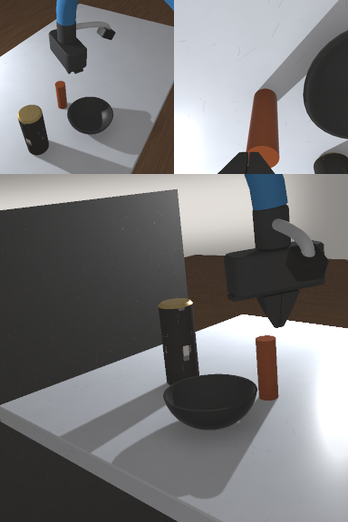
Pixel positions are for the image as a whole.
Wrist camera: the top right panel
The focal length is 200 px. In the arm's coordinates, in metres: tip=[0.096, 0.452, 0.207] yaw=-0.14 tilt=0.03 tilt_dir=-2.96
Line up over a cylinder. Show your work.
Cylinder: at (264, 127)
Where the gripper would land: (258, 76)
Gap right in the image ≈ 0.008 m
Gap up in the image ≈ -0.017 m
Image right, in the arm's axes = (cos(yaw), sin(yaw)) = (cos(-0.14), sin(-0.14)) = (0.990, -0.140)
Image up, in the arm's axes = (-sin(yaw), cos(yaw)) = (0.140, 0.990)
Move = gap right × image right + gap up × image up = 0.008 × (0.990, -0.140) + (-0.017) × (0.140, 0.990) = (0.006, -0.018) m
Goal = tip + move = (0.096, 0.452) + (0.006, -0.018) = (0.102, 0.434) m
Length of the move = √(0.006² + (-0.018)²) = 0.019 m
Lined up already (within 0.02 m)? 0.019 < 0.02, so yes
